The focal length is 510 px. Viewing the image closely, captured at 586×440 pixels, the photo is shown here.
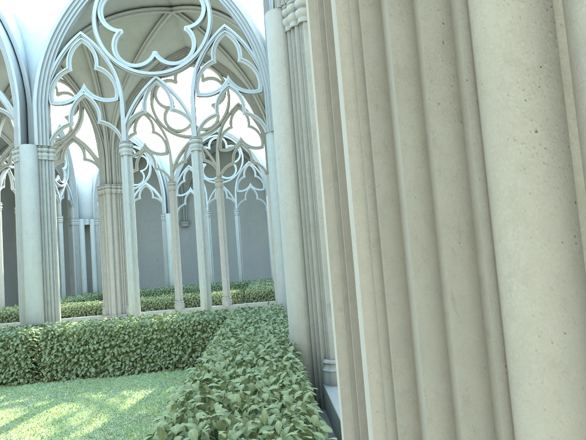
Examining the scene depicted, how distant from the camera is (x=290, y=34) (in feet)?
15.6

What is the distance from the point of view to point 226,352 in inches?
184

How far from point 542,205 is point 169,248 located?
2190 centimetres

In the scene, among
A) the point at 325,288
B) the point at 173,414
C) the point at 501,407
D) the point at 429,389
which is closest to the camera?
the point at 501,407

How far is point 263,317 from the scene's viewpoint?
22.4 feet

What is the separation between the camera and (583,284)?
0.71 m

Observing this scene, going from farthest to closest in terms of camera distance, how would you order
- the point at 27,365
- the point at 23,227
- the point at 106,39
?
the point at 106,39 > the point at 23,227 > the point at 27,365

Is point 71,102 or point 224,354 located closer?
point 224,354

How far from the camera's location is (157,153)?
14.0 meters

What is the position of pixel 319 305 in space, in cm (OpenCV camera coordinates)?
(24, 75, 448)

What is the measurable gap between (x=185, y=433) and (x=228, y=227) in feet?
79.5

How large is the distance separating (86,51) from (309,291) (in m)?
10.8

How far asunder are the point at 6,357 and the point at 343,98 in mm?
8826

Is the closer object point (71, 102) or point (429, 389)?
point (429, 389)

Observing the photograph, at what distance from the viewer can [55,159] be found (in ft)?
45.6

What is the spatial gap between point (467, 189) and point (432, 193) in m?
0.06

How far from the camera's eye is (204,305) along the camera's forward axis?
30.0 ft

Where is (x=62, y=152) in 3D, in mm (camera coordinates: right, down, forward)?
(-6305, -1856, 13891)

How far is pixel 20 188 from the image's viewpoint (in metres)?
9.10

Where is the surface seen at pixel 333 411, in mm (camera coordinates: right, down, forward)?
(303, 1411, 3752)

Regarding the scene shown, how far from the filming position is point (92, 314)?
13.9 m

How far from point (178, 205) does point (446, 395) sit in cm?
2642

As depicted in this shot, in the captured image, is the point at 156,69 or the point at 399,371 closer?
the point at 399,371
